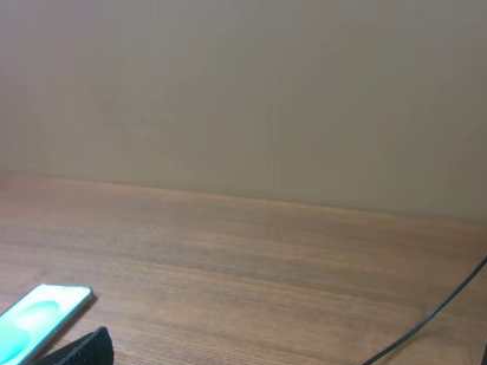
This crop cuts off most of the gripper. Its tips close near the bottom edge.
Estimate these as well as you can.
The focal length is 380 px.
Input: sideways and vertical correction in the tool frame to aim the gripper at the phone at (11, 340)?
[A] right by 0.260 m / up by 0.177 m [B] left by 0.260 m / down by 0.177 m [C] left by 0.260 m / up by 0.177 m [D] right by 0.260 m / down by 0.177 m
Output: [B] left by 0.260 m / down by 0.177 m
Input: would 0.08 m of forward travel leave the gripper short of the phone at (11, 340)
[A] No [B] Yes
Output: [B] Yes
